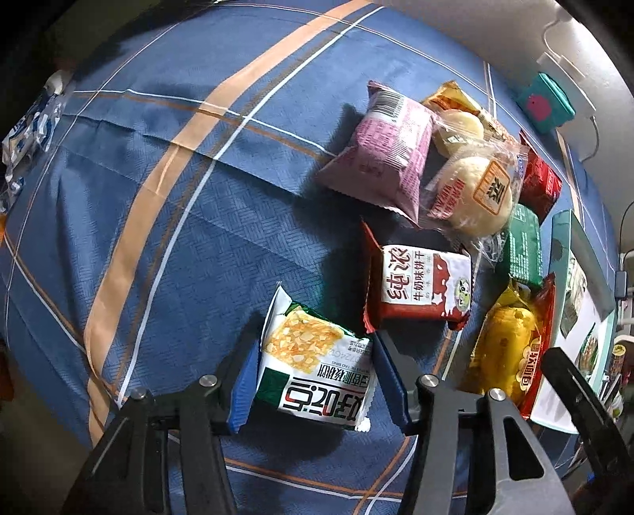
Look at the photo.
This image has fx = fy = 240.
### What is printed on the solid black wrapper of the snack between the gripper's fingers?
The wrapper is white and green, not black.

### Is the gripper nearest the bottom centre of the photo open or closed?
The gripper is open.

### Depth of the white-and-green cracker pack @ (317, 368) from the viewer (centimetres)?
around 10.8cm

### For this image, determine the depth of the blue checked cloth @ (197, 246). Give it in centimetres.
around 13.7cm

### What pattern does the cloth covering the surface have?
Wide-spaced checks of tan and white stripes

